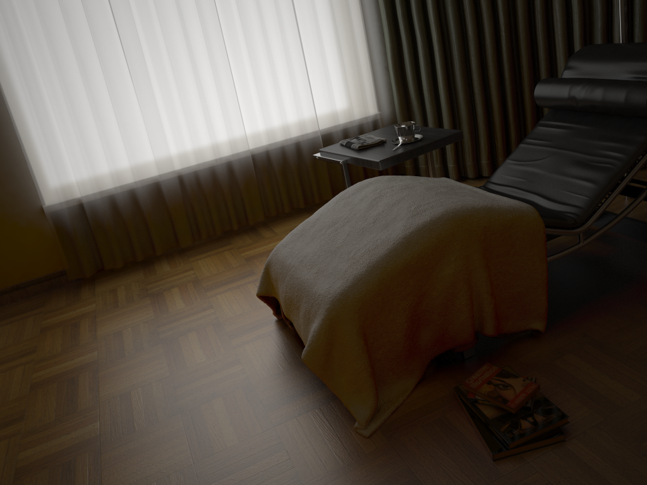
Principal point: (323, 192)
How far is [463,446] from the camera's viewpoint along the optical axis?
1.50m

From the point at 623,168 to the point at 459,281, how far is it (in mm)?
792

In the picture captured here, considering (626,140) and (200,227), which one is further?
(200,227)

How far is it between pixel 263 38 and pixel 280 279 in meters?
1.71

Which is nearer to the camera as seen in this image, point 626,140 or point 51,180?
point 626,140

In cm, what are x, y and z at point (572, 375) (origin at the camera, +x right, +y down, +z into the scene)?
(75, 55, 168)

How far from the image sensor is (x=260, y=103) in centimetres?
329

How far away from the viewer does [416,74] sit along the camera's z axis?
345 cm

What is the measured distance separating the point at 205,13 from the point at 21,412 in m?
2.11

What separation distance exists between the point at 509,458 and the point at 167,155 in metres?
2.35

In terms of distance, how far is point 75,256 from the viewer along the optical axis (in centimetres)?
308

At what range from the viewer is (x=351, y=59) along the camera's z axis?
11.4ft

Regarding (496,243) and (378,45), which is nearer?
(496,243)

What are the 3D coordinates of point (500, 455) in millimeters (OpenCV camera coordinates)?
(457, 679, 1438)

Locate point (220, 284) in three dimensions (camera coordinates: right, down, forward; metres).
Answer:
(-0.51, 0.46, 2.78)

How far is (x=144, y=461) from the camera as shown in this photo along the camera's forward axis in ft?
5.54

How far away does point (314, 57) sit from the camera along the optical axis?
3388mm

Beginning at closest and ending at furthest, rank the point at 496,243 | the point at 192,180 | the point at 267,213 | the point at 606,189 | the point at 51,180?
1. the point at 496,243
2. the point at 606,189
3. the point at 51,180
4. the point at 192,180
5. the point at 267,213

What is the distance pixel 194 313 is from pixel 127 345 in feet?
1.02

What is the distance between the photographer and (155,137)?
309 centimetres

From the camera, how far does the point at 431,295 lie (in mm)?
1738

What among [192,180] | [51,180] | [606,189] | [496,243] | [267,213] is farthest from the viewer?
[267,213]

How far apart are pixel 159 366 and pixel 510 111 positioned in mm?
2396
